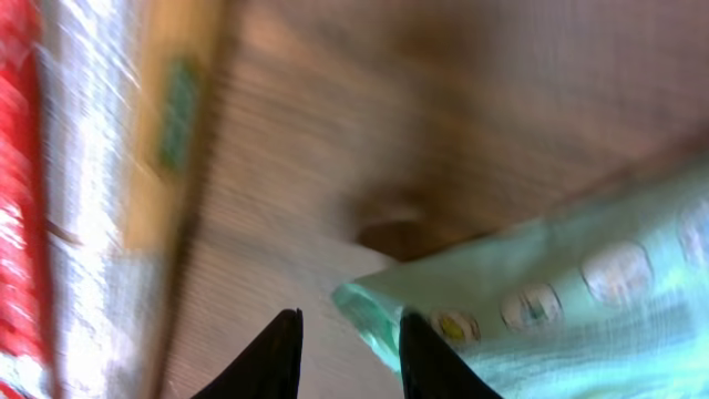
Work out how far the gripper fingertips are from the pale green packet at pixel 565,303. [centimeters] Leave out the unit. 6.1
